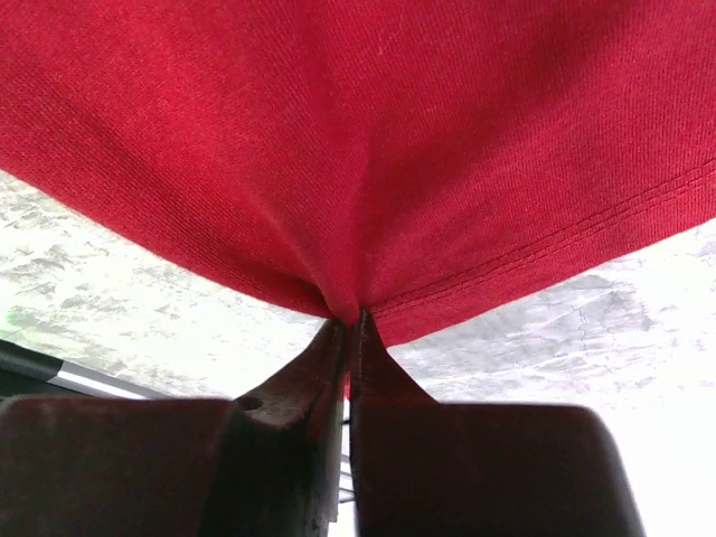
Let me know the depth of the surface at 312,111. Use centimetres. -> The depth is 8.8 cm.
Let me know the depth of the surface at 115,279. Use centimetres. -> The depth is 12.5 cm.
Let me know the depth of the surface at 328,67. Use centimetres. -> The depth is 8.2 cm.
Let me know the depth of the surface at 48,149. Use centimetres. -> The depth is 8.8 cm.
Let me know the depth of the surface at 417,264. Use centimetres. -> The depth is 13.0 cm.
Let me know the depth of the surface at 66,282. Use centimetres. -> The depth is 12.4 cm.
